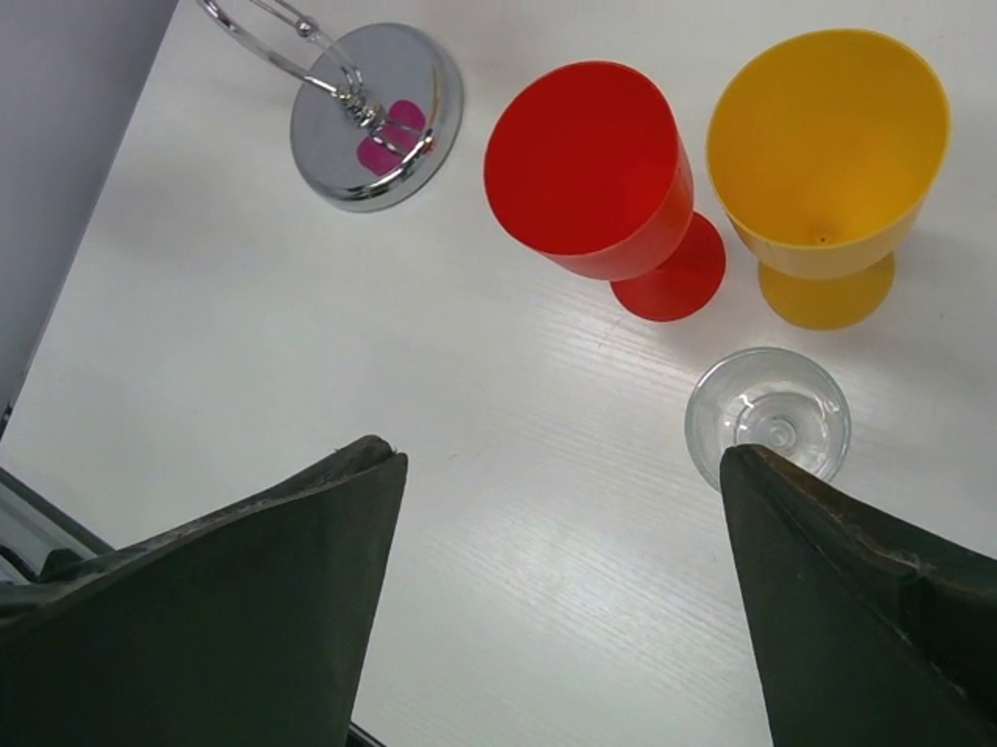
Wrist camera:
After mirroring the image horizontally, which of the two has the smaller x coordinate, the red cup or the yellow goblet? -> the yellow goblet
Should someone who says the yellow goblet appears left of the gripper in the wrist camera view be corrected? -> yes
